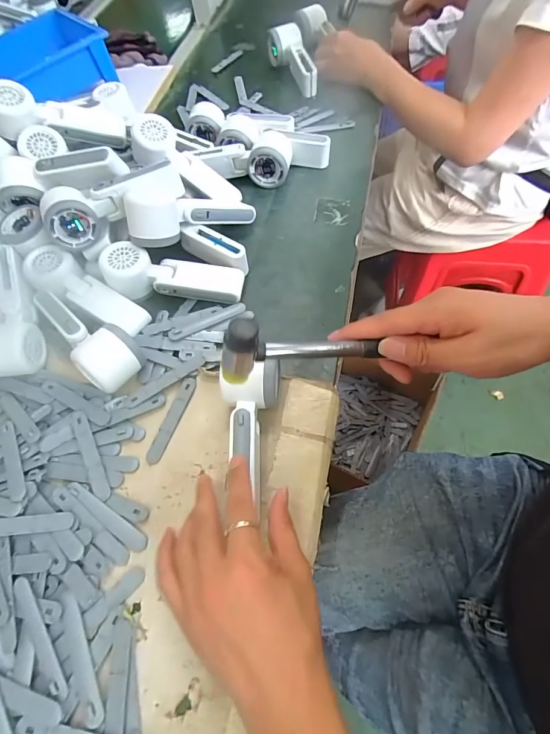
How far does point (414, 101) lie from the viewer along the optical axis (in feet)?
1.96

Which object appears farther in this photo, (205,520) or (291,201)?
(291,201)

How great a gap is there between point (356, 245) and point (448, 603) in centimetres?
42.7

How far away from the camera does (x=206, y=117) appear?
23.05 inches

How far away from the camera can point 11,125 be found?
0.49 m

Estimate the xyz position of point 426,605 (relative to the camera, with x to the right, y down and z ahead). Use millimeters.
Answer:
(159, 250, 404)

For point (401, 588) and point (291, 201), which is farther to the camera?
point (291, 201)

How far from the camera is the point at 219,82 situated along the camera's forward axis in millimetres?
751

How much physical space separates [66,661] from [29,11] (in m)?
1.31

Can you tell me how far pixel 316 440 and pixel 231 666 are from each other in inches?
7.68

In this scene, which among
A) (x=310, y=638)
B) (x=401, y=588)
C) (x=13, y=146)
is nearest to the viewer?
(x=310, y=638)

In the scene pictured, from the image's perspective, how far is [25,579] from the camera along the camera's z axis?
0.32m

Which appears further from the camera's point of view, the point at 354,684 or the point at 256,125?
the point at 256,125

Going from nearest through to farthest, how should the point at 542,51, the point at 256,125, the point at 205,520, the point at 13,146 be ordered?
the point at 205,520 < the point at 542,51 < the point at 13,146 < the point at 256,125

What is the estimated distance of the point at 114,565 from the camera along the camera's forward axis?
339 millimetres

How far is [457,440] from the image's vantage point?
42.02 inches

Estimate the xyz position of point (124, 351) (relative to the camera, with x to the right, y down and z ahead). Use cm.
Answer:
(-15.4, -1.6, 39.4)

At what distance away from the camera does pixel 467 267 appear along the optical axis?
0.87m

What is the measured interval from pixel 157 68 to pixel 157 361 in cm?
67.4

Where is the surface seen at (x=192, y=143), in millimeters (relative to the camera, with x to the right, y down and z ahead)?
(-123, -334, 576)

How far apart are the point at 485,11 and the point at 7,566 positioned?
866 millimetres

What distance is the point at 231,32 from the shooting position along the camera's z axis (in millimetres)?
836

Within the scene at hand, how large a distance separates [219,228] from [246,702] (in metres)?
0.46
